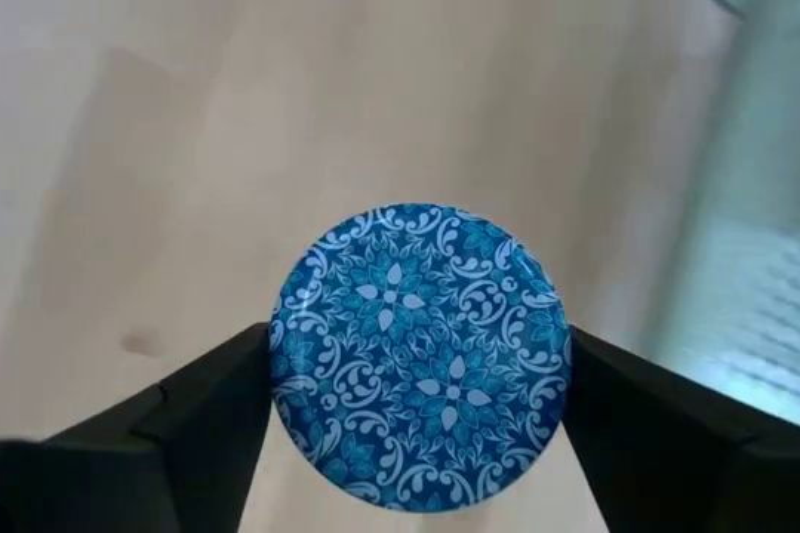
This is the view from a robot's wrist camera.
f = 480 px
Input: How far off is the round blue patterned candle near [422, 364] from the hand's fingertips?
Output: 0.6 inches
